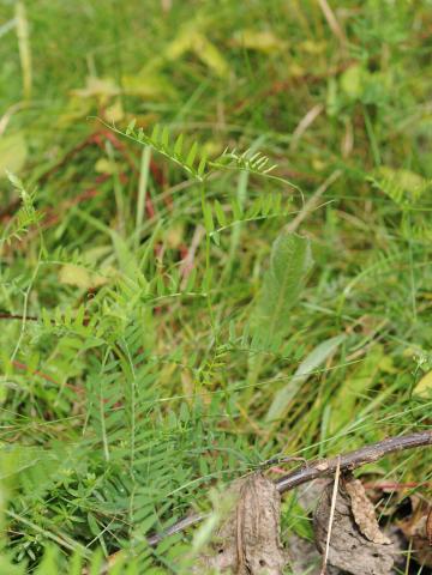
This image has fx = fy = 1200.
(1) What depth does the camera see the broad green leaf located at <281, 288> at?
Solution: 78.0cm
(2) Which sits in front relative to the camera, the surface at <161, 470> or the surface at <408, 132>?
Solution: the surface at <161, 470>
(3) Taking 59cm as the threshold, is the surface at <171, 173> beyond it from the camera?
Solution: yes
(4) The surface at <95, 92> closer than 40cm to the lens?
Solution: no
